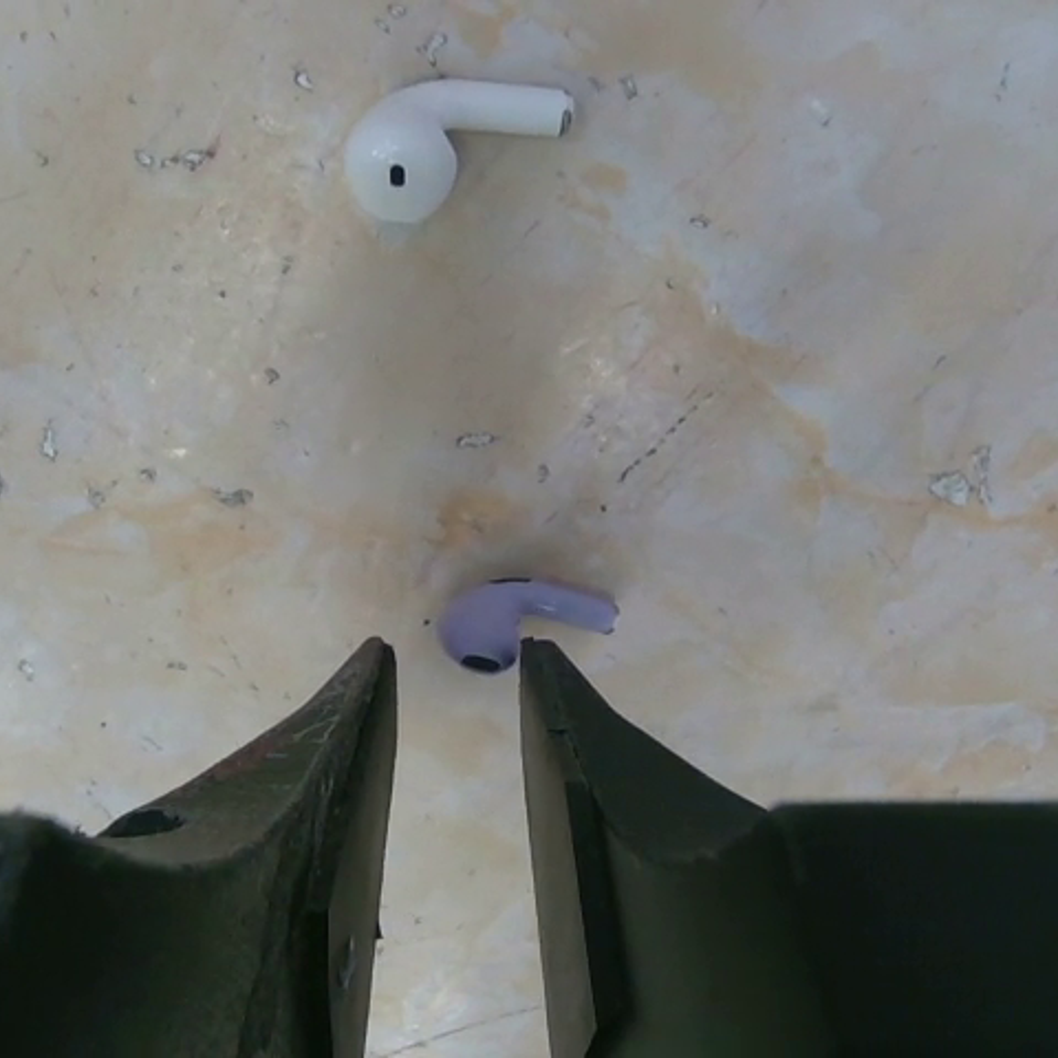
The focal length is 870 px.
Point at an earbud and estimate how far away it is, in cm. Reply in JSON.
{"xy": [400, 153], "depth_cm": 11.7}
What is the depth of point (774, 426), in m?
0.147
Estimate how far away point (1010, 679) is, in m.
0.172
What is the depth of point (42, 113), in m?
0.122
